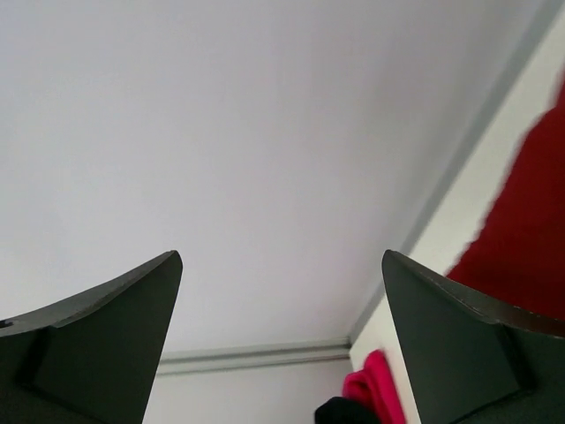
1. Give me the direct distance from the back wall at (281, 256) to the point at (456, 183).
roughly 19.2 cm
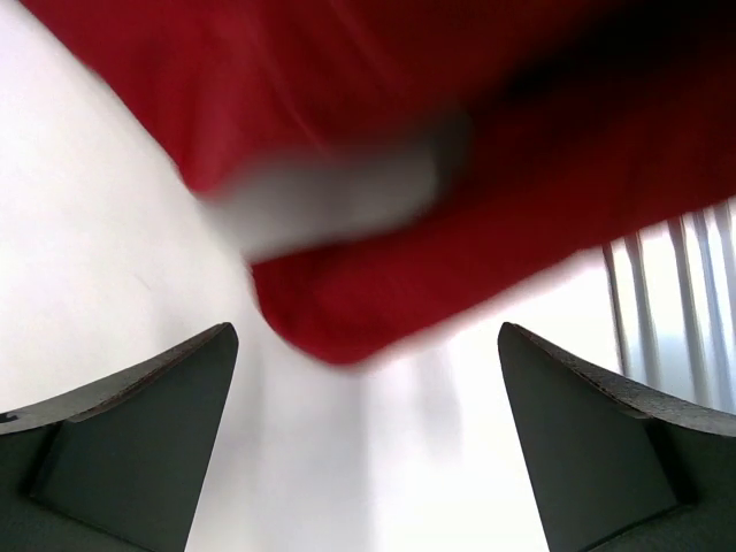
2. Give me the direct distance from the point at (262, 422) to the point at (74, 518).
roughly 16.0 cm
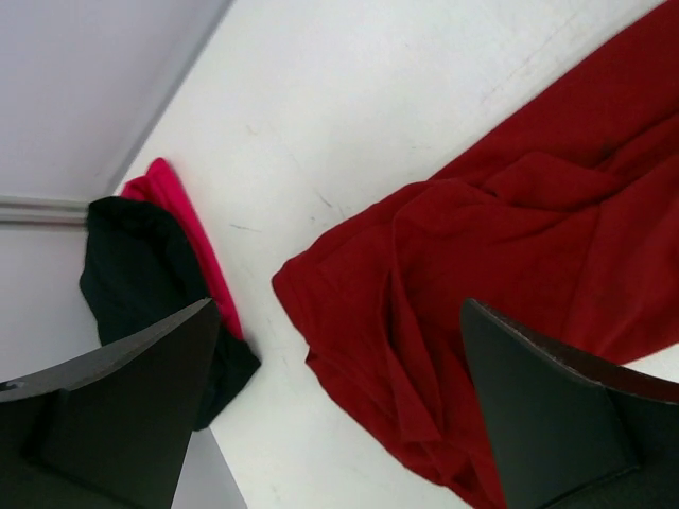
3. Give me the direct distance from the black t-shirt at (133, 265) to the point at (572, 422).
roughly 38.6 cm
